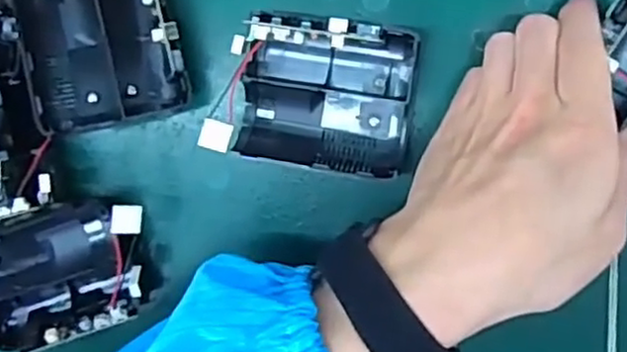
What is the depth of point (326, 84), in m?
0.304
